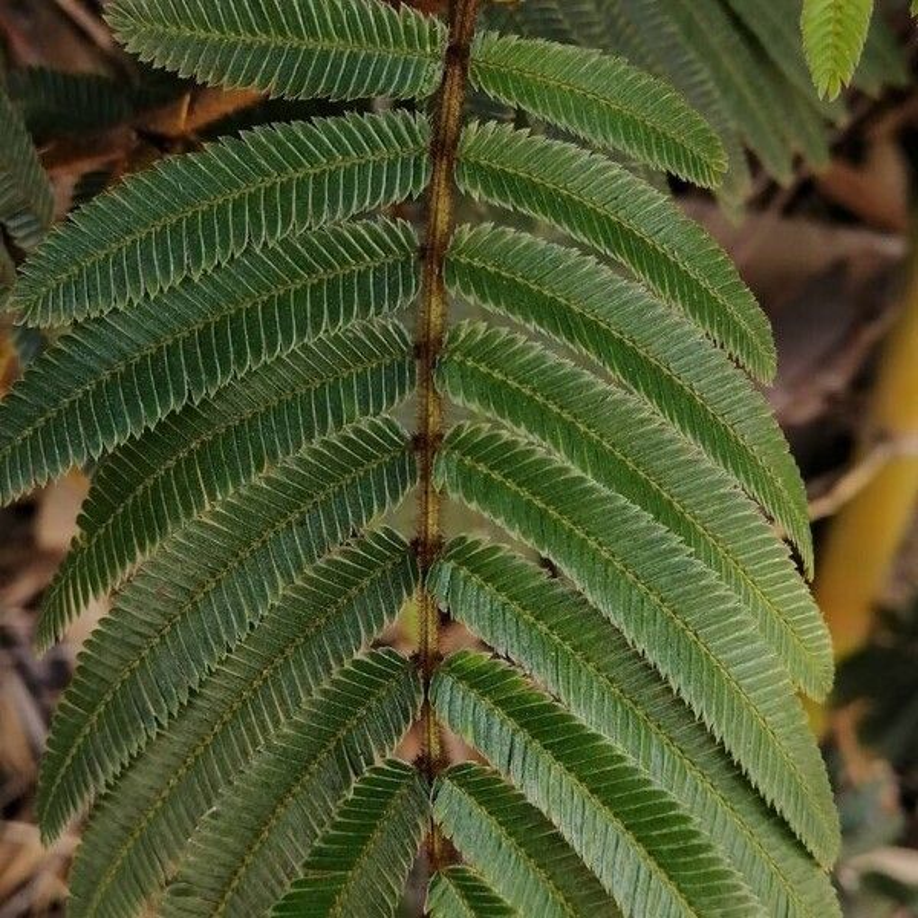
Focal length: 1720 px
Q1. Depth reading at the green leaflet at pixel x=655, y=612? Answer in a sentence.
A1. Its depth is about 6.2 inches.

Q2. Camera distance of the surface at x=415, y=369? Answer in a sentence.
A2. The camera is 6.6 inches from the surface at x=415, y=369.

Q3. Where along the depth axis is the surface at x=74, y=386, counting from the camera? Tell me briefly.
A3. Roughly 6.4 inches from the viewpoint.

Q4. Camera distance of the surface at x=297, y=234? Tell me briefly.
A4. Around 6.6 inches.

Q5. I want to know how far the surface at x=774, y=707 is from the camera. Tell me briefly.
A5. Close to 6.3 inches.

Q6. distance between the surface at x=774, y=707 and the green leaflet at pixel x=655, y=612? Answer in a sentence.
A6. They're about 0.6 inches apart.

